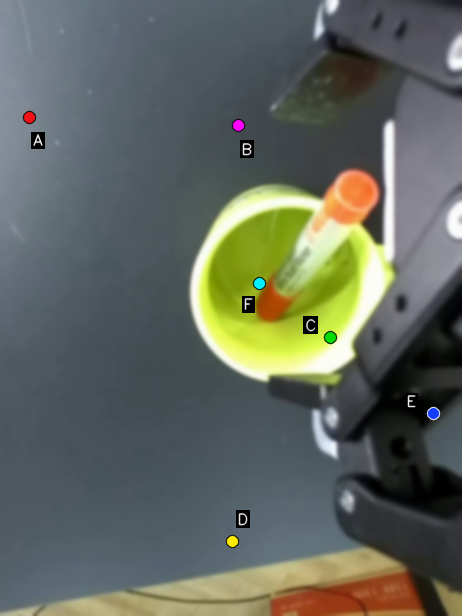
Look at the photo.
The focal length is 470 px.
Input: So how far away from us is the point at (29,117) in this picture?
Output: Roughly 280 millimeters.
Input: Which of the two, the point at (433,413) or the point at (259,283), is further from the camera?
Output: The point at (259,283) is further.
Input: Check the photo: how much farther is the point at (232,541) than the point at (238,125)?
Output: 99 millimeters behind.
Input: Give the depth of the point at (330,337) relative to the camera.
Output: Around 233 millimeters.
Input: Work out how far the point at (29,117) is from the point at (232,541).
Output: I'd say 339 millimeters.
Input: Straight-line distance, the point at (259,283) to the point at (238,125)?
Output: Best guess: 93 millimeters.
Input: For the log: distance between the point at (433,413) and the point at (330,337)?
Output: It's about 123 millimeters.
